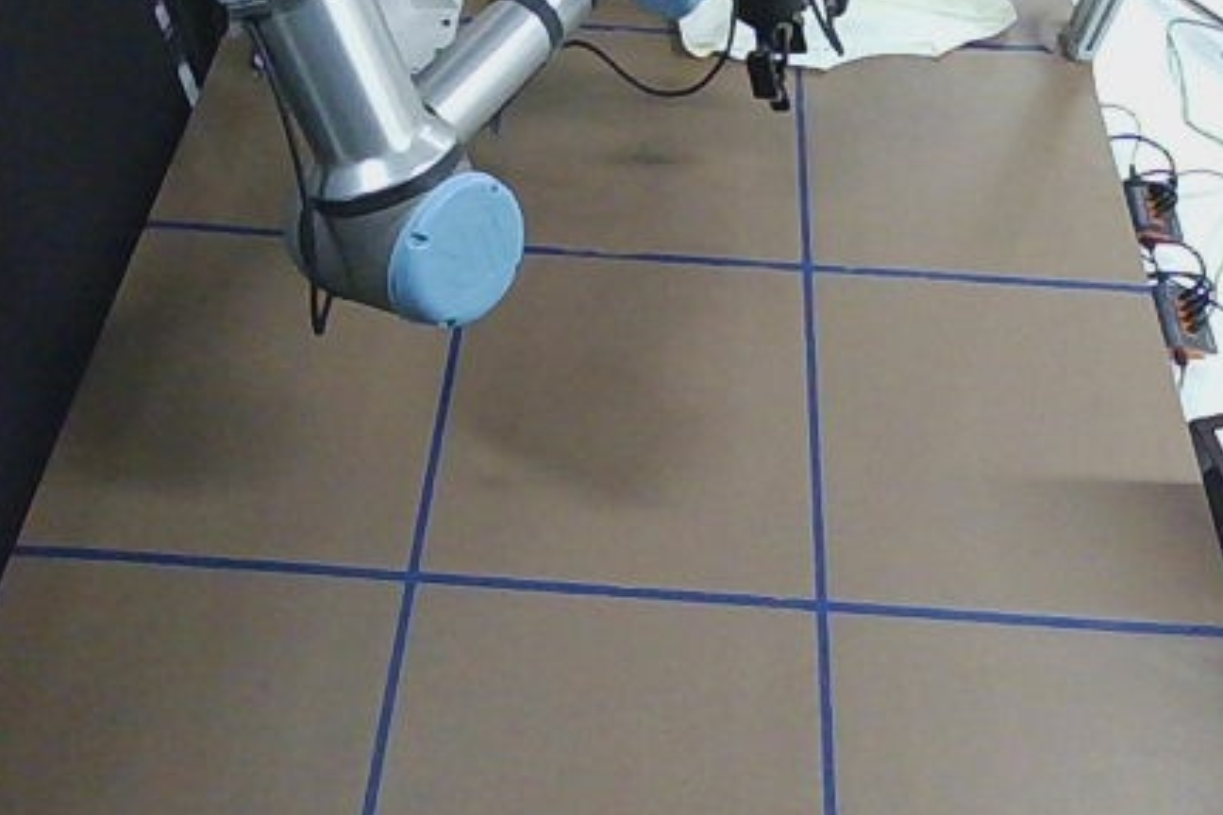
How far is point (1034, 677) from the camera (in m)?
0.97
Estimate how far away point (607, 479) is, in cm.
108.1
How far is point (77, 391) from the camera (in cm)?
114.8
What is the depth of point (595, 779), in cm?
91.6
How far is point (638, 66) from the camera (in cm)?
144.0
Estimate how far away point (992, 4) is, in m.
1.47
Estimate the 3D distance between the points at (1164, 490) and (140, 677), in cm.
102.0
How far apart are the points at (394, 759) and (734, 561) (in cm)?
36.2
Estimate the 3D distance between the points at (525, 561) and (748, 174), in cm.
56.6
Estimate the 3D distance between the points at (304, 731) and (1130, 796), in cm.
73.1
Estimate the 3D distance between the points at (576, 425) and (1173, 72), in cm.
110.0
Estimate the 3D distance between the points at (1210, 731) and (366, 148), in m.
0.89
